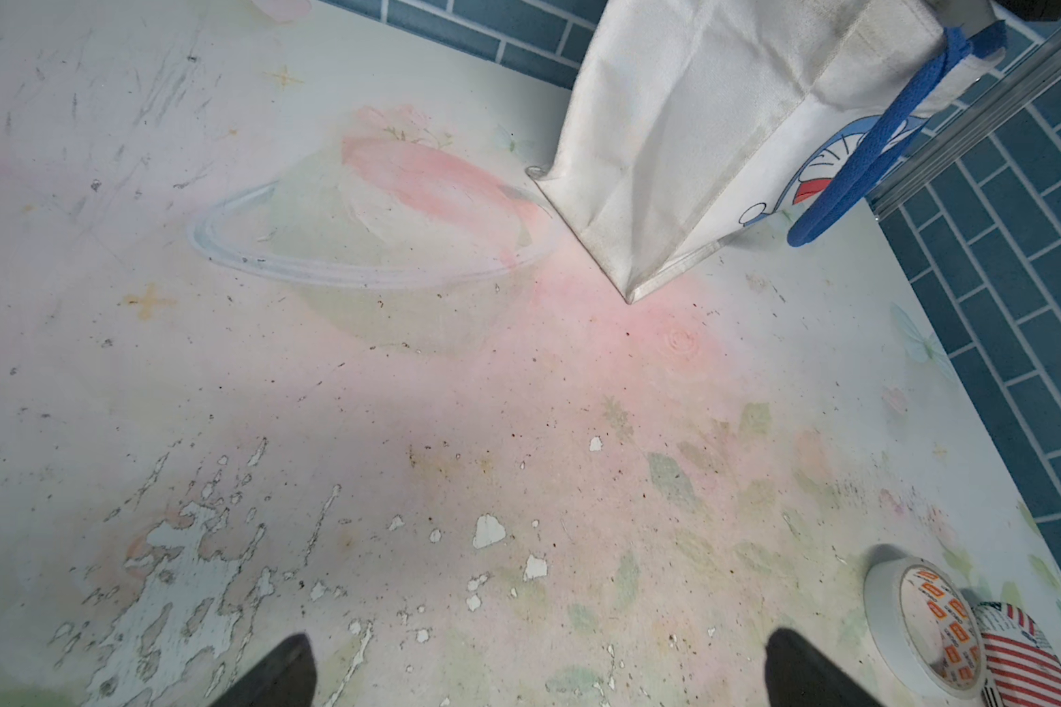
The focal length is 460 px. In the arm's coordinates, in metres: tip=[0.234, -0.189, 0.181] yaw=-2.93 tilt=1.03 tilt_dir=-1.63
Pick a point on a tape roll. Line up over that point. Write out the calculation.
Tape roll: at (920, 616)
Going straight down, the gripper lands at: (402, 644)
Error right in the picture ~ 0.417 m
Error up in the picture ~ 0.019 m
Picture right, in the arm's axes = (cos(yaw), sin(yaw)) = (cos(-2.93), sin(-2.93)) = (-0.978, -0.210)
Picture up, in the arm's axes = (-sin(yaw), cos(yaw)) = (0.210, -0.978)
Move = error right * picture right + error up * picture up = 0.417 * (-0.978, -0.210) + 0.019 * (0.210, -0.978) = (-0.404, -0.106) m
New position = tip + move = (0.234, -0.189) + (-0.404, -0.106) = (-0.170, -0.295) m
Distance to move = sqrt((-0.404)**2 + (-0.106)**2) = 0.418 m
Lined up to begin with (within 0.02 m)? 0.418 >= 0.02, so no
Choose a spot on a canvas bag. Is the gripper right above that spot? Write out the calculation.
Canvas bag: at (756, 49)
Going straight down, the gripper lands at: (402, 644)
Error right in the picture ~ 0.138 m
Error up in the picture ~ 0.297 m
Picture right, in the arm's axes = (cos(yaw), sin(yaw)) = (cos(-2.93), sin(-2.93)) = (-0.978, -0.210)
Picture up, in the arm's axes = (-sin(yaw), cos(yaw)) = (0.210, -0.978)
Move = error right * picture right + error up * picture up = 0.138 * (-0.978, -0.210) + 0.297 * (0.210, -0.978) = (-0.073, -0.319) m
New position = tip + move = (0.234, -0.189) + (-0.073, -0.319) = (0.161, -0.508) m
Distance to move = sqrt((-0.073)**2 + (-0.319)**2) = 0.327 m
Lined up (within 0.02 m)? 0.327 >= 0.02, so no
